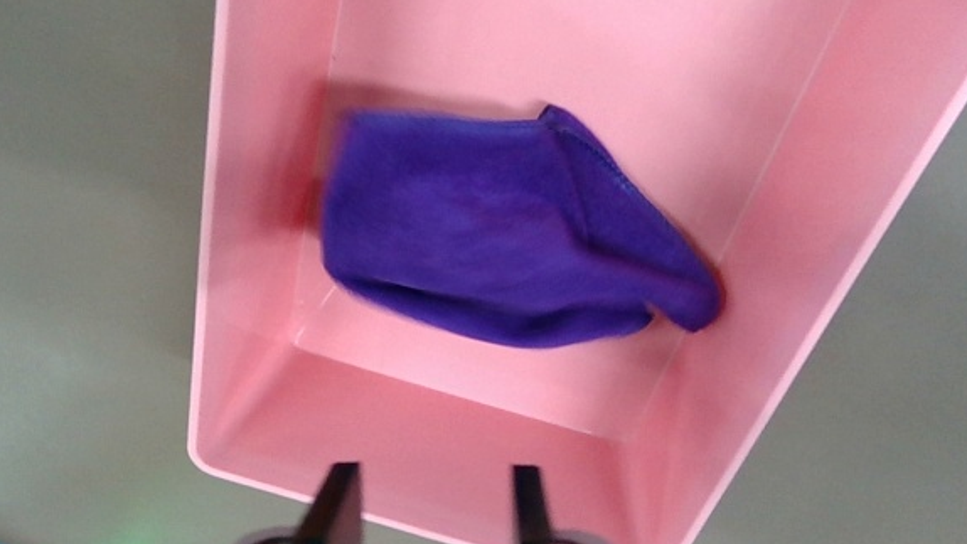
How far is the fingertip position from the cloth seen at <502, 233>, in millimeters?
That's about 170 millimeters.
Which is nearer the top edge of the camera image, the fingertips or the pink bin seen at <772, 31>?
The pink bin seen at <772, 31> is closer to the top edge than the fingertips.
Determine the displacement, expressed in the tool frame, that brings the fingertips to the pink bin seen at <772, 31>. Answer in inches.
Move the gripper 5.7 inches to the right, 5.9 inches up and 5.8 inches forward.
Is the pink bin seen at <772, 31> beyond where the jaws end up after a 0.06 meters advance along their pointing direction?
yes
